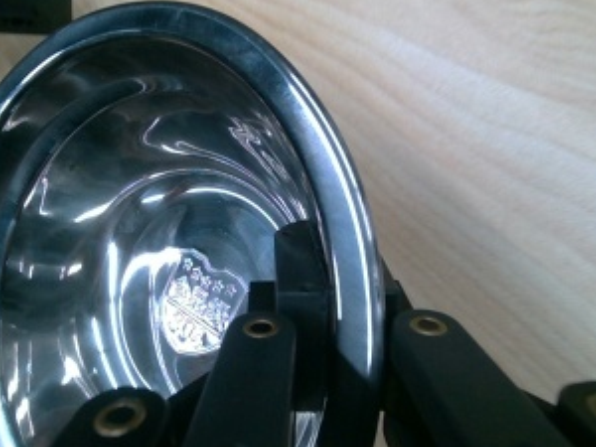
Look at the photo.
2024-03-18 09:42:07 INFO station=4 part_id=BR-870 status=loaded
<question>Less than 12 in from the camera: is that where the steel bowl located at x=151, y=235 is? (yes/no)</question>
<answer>Yes</answer>
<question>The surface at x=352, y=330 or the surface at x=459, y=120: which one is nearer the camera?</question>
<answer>The surface at x=352, y=330 is nearer.</answer>
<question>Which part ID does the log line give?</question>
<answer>The log line gives the part ID BR-870.</answer>
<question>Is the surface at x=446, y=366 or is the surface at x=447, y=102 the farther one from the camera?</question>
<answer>It's the surface at x=447, y=102.</answer>
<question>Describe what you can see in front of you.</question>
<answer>A shiny, round metal container with an emblem stamped in its bottom is held at its rim by my black gripper. Behind it is a pale surface with a wood grain, and a dark object shows in the top left corner.</answer>
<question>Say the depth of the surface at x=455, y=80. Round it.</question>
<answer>Maybe 7 in.</answer>
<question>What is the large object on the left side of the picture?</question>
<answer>It is a shiny metal bowl.</answer>
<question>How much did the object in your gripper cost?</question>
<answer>I can't tell its price from a photo.</answer>
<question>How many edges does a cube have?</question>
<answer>A cube has 12 edges.</answer>
